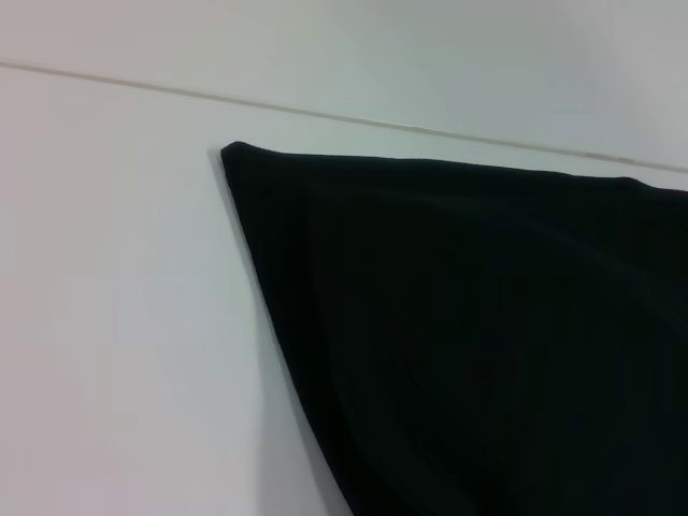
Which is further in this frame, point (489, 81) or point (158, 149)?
point (489, 81)

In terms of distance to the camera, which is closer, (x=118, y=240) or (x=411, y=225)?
(x=118, y=240)

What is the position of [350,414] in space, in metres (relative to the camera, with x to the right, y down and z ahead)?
(0.005, 0.054, 0.231)

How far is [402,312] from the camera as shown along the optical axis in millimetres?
269

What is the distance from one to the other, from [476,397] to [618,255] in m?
0.164

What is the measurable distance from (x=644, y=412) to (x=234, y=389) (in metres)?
0.180

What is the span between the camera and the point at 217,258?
0.259 m

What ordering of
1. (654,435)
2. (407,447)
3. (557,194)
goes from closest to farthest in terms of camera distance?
1. (407,447)
2. (654,435)
3. (557,194)

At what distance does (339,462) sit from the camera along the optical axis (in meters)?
0.222

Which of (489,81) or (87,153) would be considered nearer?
(87,153)

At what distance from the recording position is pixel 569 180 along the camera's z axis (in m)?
0.402

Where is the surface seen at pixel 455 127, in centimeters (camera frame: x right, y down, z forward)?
(7.0, -8.0, 38.8)

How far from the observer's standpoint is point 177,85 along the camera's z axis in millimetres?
314

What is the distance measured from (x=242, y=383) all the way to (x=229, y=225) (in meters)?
0.073

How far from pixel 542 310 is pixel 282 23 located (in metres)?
0.222

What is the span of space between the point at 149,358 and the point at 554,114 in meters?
0.338

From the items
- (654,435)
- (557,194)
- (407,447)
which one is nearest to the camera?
(407,447)

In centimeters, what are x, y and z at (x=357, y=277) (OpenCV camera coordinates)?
(0.9, 0.7, 27.2)

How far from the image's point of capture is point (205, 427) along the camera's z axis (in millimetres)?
213

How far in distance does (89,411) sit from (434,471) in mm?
117

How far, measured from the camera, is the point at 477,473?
23.5 centimetres

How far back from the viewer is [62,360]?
0.687 feet

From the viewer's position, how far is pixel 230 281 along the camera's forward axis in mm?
255
